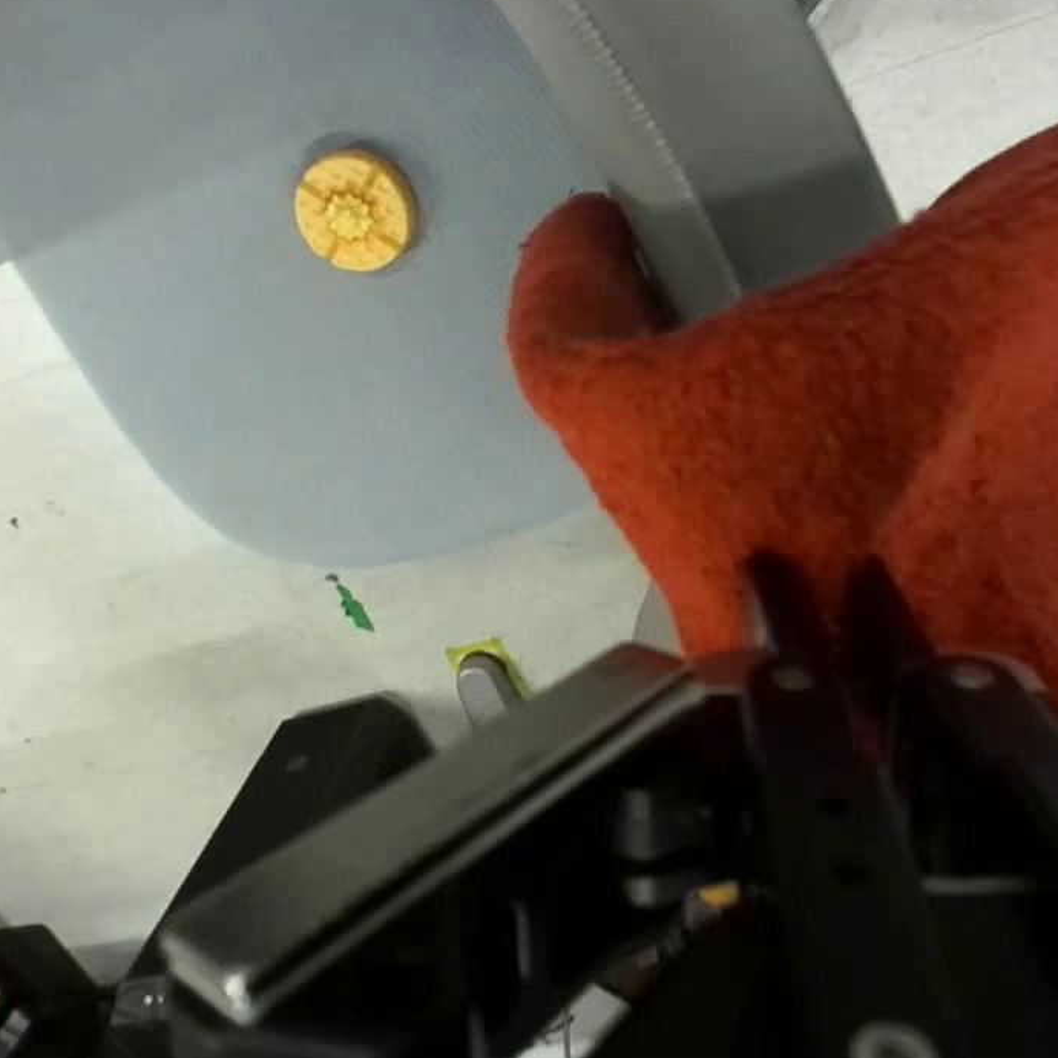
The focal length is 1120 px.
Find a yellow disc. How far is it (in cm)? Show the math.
Location: (356, 197)
Edge pixels: (354, 149), (354, 270)
Size in pixels = 270 - 149 = 121 px
Real size ≈ 7.3 cm
Depth = focal length × real size / size in pixels = 1120 × 7.3 / 121 = 67.6 cm
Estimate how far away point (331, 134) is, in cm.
68.9
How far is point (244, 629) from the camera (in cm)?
154.7
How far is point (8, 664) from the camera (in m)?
1.66
